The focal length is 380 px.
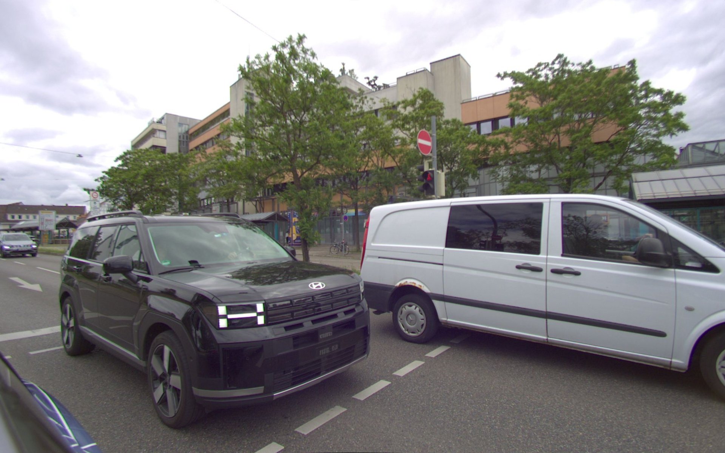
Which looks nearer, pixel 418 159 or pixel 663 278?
pixel 663 278

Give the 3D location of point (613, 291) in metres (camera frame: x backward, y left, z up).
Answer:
(-3.56, -2.42, -0.61)

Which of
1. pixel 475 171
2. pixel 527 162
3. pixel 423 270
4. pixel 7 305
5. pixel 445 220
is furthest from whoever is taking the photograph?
pixel 527 162

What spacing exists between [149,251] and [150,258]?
0.10 meters

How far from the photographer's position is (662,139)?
23.4 meters

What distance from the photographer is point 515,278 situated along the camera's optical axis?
4.09 m

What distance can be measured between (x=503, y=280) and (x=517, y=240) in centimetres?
115

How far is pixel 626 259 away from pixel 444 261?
1826 millimetres

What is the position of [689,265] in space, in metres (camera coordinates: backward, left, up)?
(-3.46, -3.06, -0.36)

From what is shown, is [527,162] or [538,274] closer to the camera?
[538,274]

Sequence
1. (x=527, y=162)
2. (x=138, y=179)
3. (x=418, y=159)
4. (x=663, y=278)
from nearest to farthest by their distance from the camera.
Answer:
1. (x=663, y=278)
2. (x=418, y=159)
3. (x=527, y=162)
4. (x=138, y=179)

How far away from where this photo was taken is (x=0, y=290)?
10.6m

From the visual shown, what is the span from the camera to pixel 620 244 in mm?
3630

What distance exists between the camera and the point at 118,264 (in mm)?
4010

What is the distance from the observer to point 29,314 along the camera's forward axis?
730cm

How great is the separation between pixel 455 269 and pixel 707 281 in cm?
225

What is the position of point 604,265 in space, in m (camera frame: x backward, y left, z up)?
(-3.66, -2.40, -0.38)

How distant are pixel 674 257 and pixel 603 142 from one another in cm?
2809

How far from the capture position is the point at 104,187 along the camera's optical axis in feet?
157

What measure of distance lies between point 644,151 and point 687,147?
7.24 meters

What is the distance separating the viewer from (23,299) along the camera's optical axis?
9.05 meters

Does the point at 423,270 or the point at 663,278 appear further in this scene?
the point at 423,270

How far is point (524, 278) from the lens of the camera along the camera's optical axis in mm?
4063
